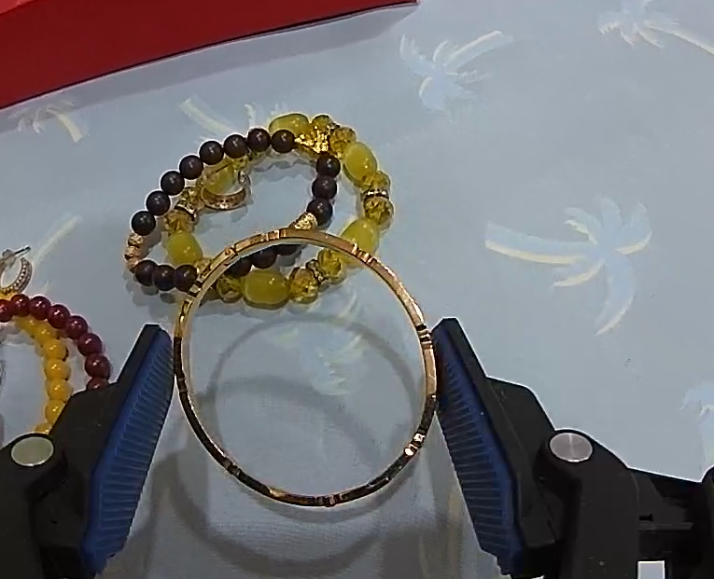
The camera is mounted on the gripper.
The point at (416, 454) is at a depth of 0.139 metres.
The point at (360, 460) and the point at (180, 107) sit about 0.150 metres from each other.
The distance between the camera and the point at (360, 460) comes out to 0.141 metres.
The distance from the camera to the point at (63, 103) is 0.224 metres.
The image puts the point at (427, 88) at a depth of 0.198 metres.
The range from the camera to the point at (590, 323) is 0.148 metres.
Taking depth into account, the point at (63, 103) and the point at (590, 323) are 0.227 metres apart.
